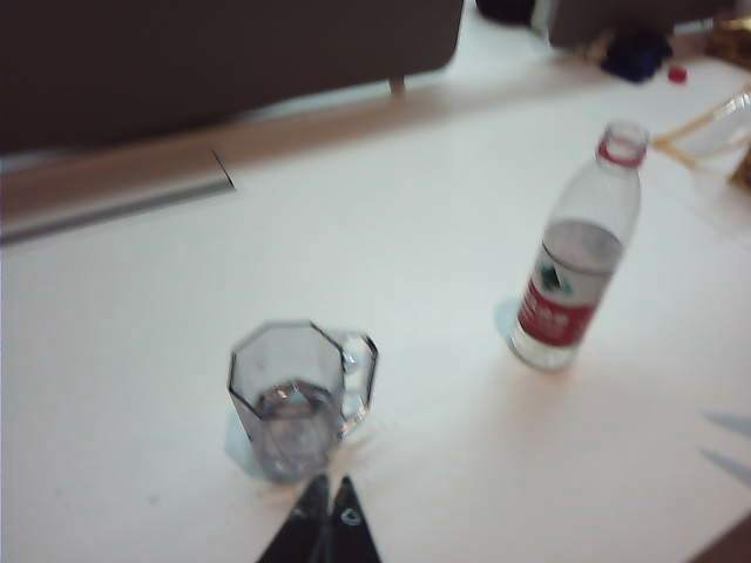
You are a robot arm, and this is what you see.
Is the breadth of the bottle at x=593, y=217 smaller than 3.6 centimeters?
no
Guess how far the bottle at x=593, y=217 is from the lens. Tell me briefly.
Somewhere near 39.5 centimeters.
